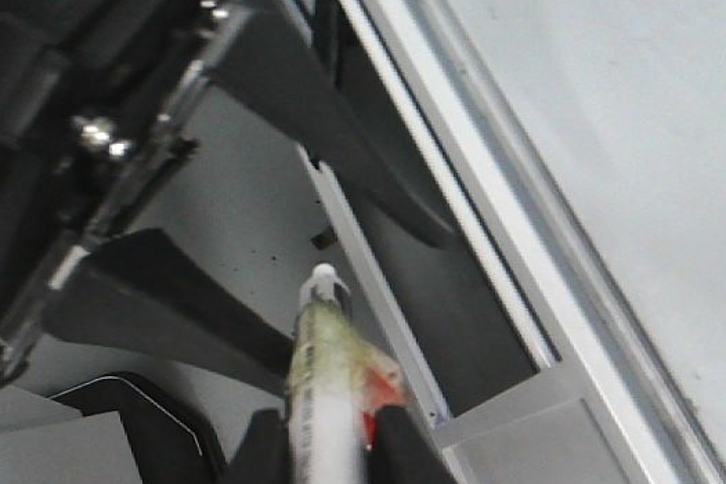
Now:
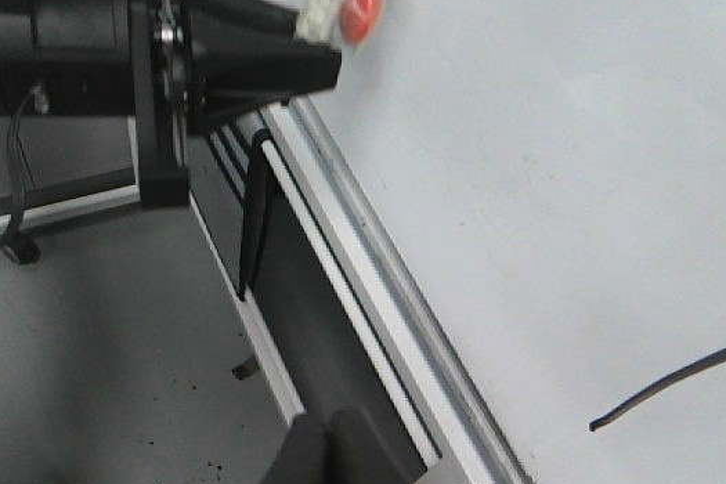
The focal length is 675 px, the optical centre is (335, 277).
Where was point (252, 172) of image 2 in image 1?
[319, 12]
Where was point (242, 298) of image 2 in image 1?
[317, 166]
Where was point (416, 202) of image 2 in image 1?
[543, 36]
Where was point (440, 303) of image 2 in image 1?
[571, 176]
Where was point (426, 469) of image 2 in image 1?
[536, 371]
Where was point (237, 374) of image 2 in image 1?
[316, 243]
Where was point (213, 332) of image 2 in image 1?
[290, 200]
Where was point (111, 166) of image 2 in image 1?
hidden
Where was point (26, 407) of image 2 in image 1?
hidden
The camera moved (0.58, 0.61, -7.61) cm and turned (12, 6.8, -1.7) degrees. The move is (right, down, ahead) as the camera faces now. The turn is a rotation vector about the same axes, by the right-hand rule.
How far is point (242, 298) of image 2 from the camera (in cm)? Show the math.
Match in image 1: (317, 166)
Lens distortion: small
Without the rotation = (317, 166) rotated by (-12, -6.8, 1.7) degrees = (238, 306)
Disparity in y = 306 - 298 = 8 px, too small to triangulate
Estimated depth ≈ 80.7 cm
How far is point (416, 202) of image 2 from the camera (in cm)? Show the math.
Match in image 1: (543, 36)
Lens distortion: small
Without the rotation = (543, 36) rotated by (-12, -6.8, 1.7) degrees = (454, 195)
Disparity in x = 454 - 416 = 38 px
Pixels from centre = 454 - 335 = 119 px
Depth = (focal length × move right - pixels from centre × move ahead) / disparity = (675 × 0.58 - 119 × (-7.61)) / 38 = (391.5 - (-905.59)) / 38 = 1297.09 / 38 = 34.1 cm
